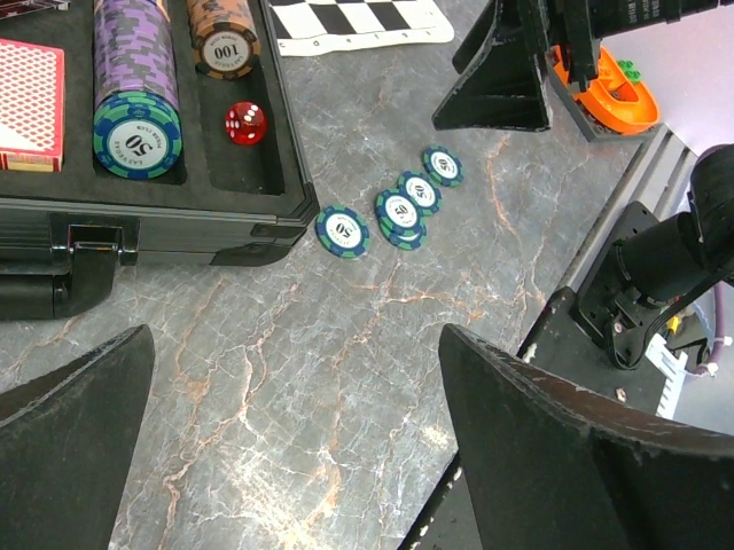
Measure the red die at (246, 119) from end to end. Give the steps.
Physical size ≈ 2.4 cm
Edges: (246, 101), (246, 146)
Size in pixels = 146 - 101 = 45 px
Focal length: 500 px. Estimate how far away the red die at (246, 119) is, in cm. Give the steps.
Depth = focal length × physical size / size in pixels = 500 × 2.4 / 45 = 26.7 cm
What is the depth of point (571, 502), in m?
0.08
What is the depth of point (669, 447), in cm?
6.1
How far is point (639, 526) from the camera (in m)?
0.06
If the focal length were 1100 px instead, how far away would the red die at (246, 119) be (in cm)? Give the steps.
Depth = focal length × physical size / size in pixels = 1100 × 2.4 / 45 = 58.7 cm
